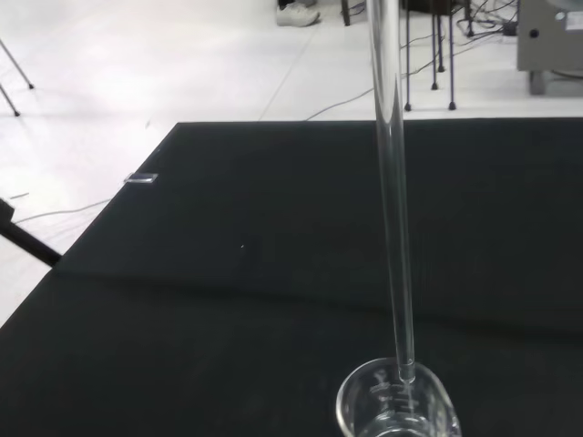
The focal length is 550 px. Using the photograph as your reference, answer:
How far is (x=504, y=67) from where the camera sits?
226.8 centimetres

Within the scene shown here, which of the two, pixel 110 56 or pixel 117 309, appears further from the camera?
pixel 110 56

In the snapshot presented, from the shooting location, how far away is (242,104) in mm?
2438

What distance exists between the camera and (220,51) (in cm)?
292.5

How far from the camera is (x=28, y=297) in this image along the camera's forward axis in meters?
0.636

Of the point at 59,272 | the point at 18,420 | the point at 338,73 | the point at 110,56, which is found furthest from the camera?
the point at 110,56

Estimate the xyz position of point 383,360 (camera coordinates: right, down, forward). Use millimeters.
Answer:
(58, 92, 364)

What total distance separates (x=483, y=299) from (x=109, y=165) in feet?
6.574

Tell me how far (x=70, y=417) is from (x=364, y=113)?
1846 mm

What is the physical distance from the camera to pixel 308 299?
0.551m

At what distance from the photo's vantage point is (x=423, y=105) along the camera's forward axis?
216.7cm

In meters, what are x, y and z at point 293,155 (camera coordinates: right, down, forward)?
(-0.001, -0.088, 0.759)

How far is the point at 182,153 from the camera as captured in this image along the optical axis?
0.817 metres

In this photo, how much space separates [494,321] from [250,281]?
0.794 ft

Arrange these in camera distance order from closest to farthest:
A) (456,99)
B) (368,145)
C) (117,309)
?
(117,309) < (368,145) < (456,99)

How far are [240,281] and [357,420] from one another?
24.4 cm

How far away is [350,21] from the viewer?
290.1 centimetres

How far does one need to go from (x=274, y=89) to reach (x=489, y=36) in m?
0.986

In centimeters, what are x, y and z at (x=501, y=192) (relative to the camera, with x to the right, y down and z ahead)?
(22.9, -3.0, 62.0)

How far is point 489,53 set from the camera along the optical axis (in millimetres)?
2385

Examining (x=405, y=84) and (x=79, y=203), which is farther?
(x=405, y=84)

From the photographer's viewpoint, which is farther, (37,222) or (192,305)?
(37,222)

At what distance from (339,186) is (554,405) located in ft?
1.144
